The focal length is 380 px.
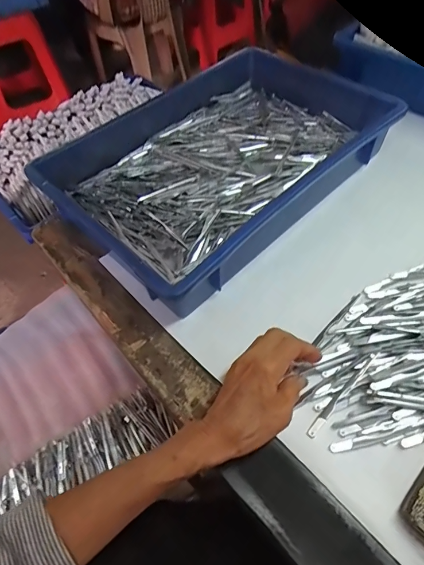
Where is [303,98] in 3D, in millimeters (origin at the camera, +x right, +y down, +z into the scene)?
(148, -299, 617)

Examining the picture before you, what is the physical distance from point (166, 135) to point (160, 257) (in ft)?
0.752

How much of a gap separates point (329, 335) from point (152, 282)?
186 millimetres

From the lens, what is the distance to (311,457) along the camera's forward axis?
31.7 cm

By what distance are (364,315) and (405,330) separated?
0.134 feet

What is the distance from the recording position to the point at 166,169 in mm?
540

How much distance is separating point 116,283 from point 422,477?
1.158ft

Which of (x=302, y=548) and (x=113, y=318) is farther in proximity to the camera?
(x=113, y=318)

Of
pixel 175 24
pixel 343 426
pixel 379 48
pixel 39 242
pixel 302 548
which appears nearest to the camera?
pixel 302 548

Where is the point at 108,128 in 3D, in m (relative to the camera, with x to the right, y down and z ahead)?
(-0.140, -0.209, 0.513)

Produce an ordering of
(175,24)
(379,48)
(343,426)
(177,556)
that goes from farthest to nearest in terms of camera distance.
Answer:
(175,24)
(379,48)
(177,556)
(343,426)

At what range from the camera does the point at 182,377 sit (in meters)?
0.373

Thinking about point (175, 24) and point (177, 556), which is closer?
point (177, 556)

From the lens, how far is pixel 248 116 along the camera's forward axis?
61.7 centimetres

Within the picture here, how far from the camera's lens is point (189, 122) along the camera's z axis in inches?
23.30

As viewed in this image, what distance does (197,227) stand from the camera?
1.496 ft

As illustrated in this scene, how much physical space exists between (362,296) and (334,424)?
14.8 centimetres

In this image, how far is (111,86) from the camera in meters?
0.739

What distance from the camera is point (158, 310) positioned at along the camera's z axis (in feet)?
1.348

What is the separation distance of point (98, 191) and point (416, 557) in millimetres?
502

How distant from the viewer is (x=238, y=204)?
0.493 m

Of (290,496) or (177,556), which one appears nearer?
(290,496)

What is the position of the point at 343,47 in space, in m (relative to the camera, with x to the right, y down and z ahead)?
(0.219, -0.391, 0.632)
